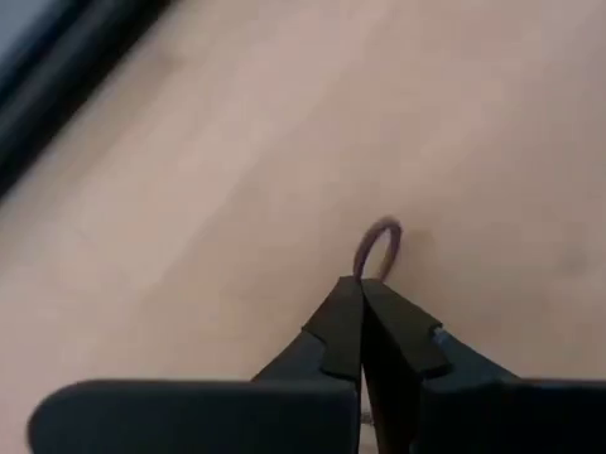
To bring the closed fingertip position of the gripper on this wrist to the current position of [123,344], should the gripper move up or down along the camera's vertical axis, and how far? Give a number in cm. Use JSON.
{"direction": "down", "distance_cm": 2.3}

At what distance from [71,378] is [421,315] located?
5.45 inches

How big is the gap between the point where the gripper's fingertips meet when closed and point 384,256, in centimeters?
3.3

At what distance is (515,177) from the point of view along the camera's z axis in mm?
132

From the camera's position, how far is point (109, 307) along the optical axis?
153mm

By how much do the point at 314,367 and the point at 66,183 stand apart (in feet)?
0.450

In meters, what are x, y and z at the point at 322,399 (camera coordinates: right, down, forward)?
(0.002, 0.015, 0.035)

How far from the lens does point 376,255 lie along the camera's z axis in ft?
0.453

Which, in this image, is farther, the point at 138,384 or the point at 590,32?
the point at 590,32

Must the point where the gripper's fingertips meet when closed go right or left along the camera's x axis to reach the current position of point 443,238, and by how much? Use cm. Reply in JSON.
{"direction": "right", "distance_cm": 3.2}

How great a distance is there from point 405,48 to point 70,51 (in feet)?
0.379

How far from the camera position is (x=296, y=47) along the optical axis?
0.474ft

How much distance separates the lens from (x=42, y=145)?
157mm

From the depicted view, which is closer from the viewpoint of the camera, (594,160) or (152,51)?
(594,160)

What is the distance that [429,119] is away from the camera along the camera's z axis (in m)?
0.137

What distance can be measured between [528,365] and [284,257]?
8.8 centimetres

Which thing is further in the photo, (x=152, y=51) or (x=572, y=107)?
(x=152, y=51)

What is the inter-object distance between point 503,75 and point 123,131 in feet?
0.445

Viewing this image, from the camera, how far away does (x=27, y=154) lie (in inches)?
6.14

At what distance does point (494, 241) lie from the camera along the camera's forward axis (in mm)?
132

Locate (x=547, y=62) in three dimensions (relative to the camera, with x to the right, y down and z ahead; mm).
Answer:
(81, -55, 131)

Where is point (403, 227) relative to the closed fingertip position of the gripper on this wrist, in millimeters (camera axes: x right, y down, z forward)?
(19, -20, 28)

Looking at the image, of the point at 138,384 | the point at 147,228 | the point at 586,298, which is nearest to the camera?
the point at 138,384

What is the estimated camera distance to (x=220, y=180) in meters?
0.148

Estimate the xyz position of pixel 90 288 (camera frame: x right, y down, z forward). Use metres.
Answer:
(-0.079, 0.023, 0.155)

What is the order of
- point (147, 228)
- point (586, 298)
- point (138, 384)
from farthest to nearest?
1. point (147, 228)
2. point (586, 298)
3. point (138, 384)

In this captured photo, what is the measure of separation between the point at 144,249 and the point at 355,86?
9.5 centimetres
